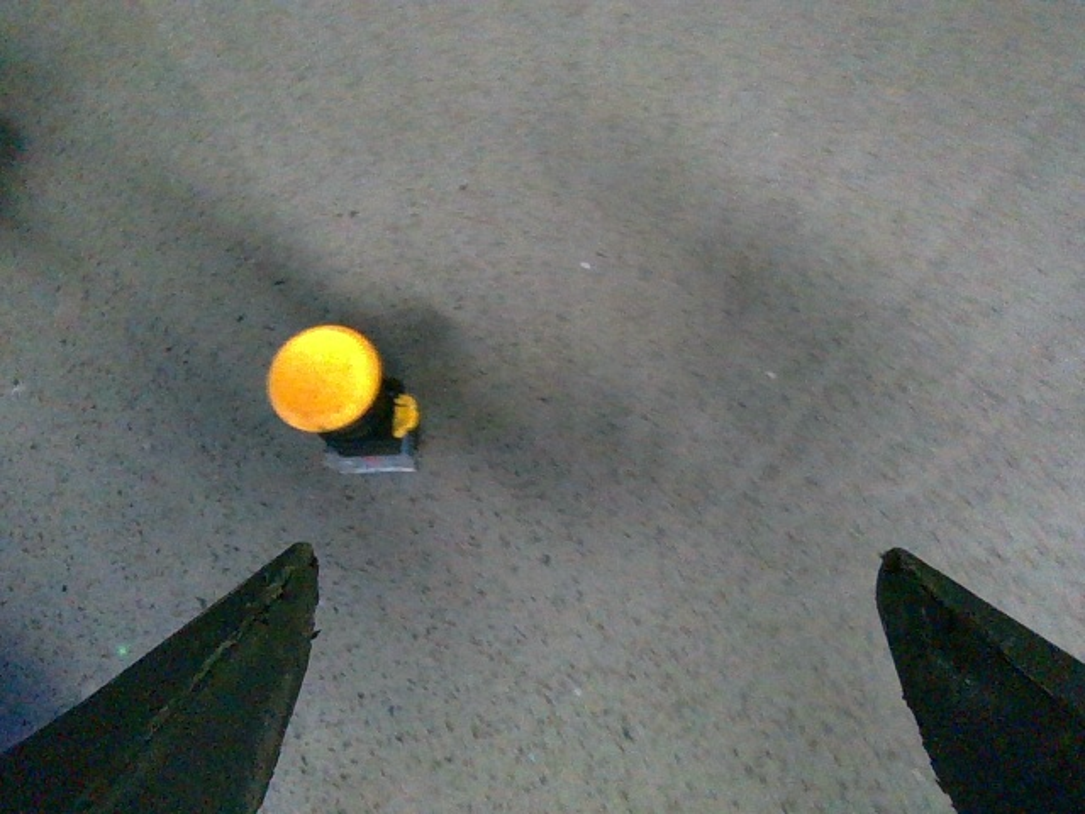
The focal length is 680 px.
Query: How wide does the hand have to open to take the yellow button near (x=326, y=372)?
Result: 3.9cm
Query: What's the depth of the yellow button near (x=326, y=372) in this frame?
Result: 22.9cm
